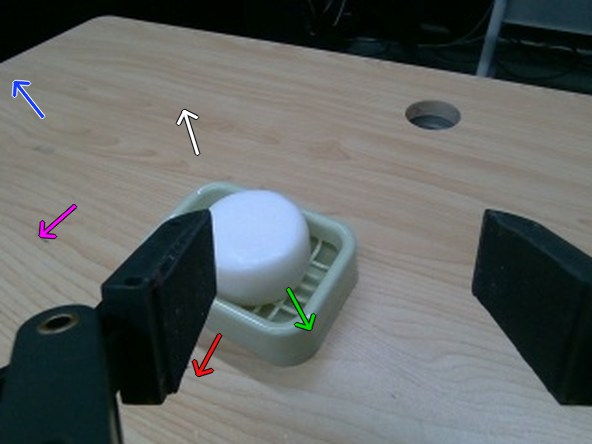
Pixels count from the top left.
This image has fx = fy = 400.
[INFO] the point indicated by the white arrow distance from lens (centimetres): 41.5
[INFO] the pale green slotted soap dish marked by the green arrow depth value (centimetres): 20.6
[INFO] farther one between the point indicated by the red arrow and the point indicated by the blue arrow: point indicated by the blue arrow
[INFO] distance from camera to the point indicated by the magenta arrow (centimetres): 31.2
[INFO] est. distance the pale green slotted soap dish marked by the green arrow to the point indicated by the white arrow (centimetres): 29.4
